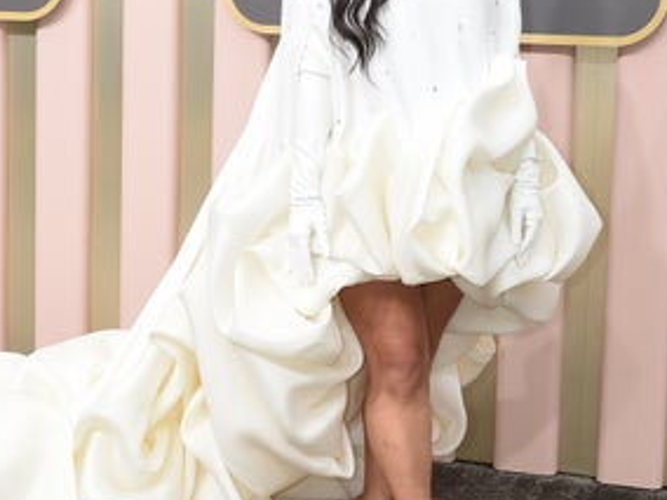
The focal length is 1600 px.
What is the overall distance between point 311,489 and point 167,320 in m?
0.43

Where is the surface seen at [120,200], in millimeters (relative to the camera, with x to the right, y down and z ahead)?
(-530, -123, 3958)

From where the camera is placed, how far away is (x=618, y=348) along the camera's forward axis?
3658 mm

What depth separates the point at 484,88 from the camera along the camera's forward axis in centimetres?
269

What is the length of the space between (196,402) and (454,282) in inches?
21.8

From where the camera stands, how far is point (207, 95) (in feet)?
12.6

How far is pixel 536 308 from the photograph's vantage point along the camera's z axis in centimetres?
294

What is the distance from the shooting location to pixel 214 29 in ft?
12.4

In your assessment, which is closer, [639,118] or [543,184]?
[543,184]

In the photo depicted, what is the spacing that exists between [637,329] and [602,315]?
0.08m

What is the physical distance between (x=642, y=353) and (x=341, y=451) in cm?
98

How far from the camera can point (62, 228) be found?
4.00 meters

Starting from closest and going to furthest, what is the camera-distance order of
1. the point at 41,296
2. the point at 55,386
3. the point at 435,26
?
1. the point at 435,26
2. the point at 55,386
3. the point at 41,296

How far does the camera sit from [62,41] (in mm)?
3915

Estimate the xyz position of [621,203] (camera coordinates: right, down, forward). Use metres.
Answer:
(0.63, -0.11, 3.60)

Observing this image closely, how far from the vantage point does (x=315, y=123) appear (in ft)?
9.02

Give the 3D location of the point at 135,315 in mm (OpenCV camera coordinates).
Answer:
(-497, 165, 3986)

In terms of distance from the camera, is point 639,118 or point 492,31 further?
point 639,118

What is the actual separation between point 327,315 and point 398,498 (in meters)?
0.39

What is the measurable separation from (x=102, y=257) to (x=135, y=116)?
14.8 inches

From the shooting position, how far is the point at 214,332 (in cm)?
286

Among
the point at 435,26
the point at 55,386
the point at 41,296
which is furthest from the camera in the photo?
the point at 41,296

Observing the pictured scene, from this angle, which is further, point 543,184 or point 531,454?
point 531,454
